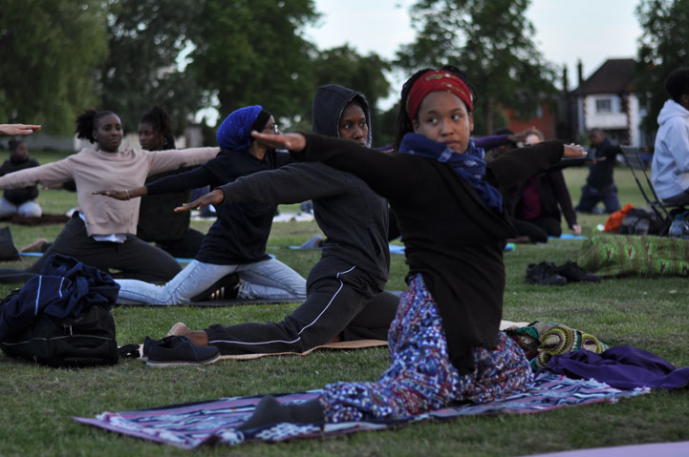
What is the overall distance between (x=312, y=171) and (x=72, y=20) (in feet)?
104

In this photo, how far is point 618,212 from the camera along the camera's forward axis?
51.7ft

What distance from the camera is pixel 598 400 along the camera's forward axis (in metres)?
4.48

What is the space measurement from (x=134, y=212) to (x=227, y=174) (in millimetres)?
2365

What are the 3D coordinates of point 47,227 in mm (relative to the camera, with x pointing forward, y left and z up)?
(17023, 5452, 18)

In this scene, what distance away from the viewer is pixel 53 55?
3484 centimetres

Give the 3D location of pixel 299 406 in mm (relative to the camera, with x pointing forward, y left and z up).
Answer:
(3904, 189, -752)

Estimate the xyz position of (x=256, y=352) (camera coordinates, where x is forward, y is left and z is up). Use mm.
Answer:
(5736, 543, -768)

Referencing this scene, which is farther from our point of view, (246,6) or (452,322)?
(246,6)

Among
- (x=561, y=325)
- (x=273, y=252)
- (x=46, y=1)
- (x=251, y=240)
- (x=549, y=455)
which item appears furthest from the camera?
(x=46, y=1)

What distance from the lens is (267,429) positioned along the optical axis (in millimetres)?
3740

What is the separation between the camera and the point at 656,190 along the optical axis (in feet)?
39.4

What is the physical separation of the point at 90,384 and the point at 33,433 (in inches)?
40.6

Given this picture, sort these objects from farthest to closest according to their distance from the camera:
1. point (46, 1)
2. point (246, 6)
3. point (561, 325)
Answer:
point (246, 6), point (46, 1), point (561, 325)

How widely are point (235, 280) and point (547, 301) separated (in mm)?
2800

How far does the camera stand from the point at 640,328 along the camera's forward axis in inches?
263

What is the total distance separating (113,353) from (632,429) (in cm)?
308

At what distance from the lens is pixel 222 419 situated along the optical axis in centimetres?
403

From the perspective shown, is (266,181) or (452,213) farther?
(266,181)

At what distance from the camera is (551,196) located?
15.0 meters

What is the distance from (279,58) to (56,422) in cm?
6729

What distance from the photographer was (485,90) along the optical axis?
68037 millimetres

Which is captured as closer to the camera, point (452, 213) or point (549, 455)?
point (549, 455)
